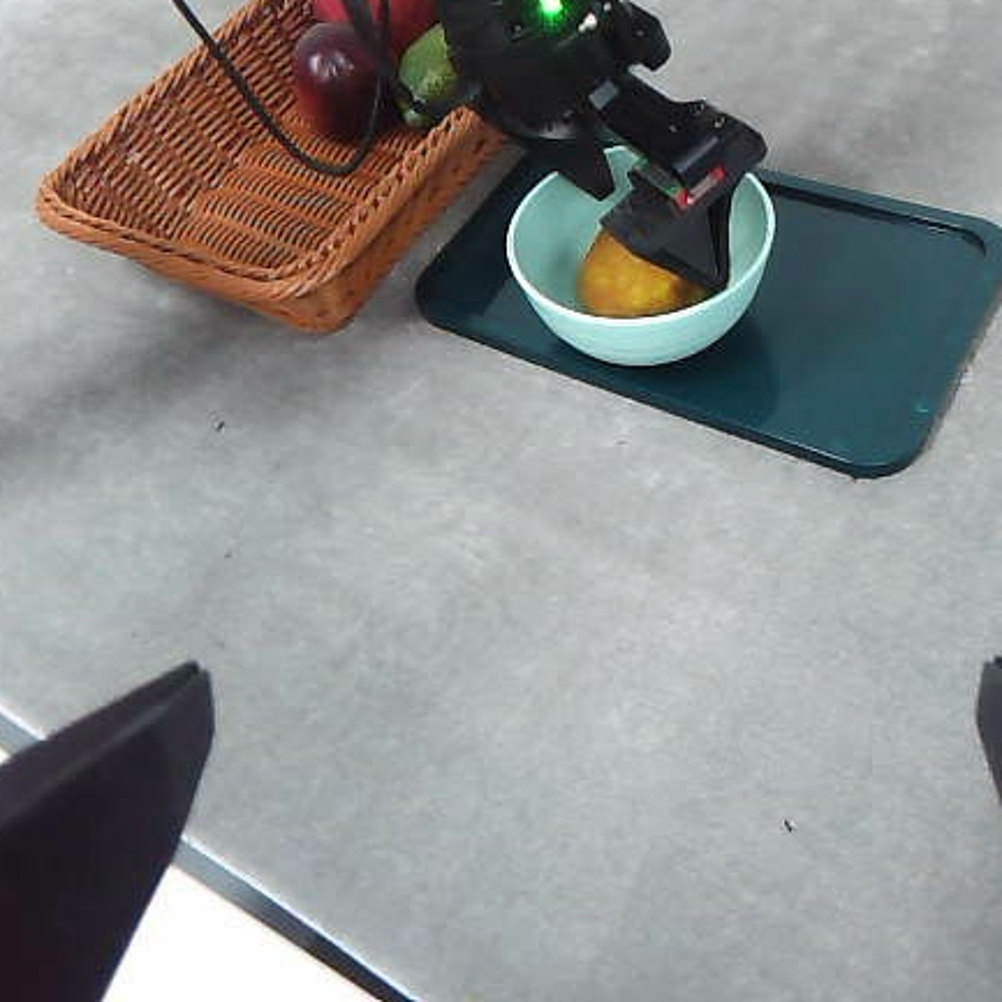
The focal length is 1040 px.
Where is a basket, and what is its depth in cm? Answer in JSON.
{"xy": [183, 186], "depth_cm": 59.2}
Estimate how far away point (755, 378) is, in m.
0.476
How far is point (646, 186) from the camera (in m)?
0.437
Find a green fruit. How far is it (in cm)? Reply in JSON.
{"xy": [429, 75], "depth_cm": 56.6}
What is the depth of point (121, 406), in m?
0.521
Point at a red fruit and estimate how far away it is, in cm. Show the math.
Pixel: (336, 77)
Edge pixels: (334, 24), (334, 137)
Apparent size = 137 - 24 = 113 px
Actual size ≈ 6.0 cm
Depth = focal length · actual size / apparent size = 1040 · 6.0 / 113 = 55.2 cm
